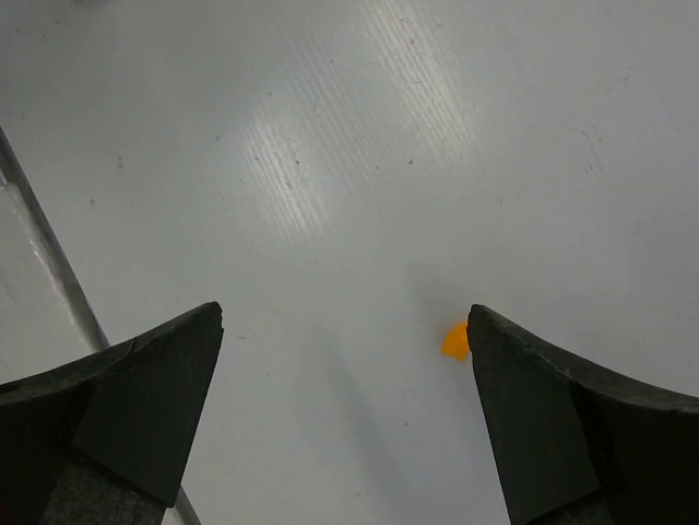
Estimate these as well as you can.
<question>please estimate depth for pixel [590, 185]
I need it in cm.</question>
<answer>About 26.9 cm.</answer>
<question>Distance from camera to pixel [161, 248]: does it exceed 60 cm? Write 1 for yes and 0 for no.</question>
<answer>0</answer>
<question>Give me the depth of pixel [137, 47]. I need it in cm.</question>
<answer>About 31.7 cm.</answer>
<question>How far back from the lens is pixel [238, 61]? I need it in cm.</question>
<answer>About 30.4 cm.</answer>
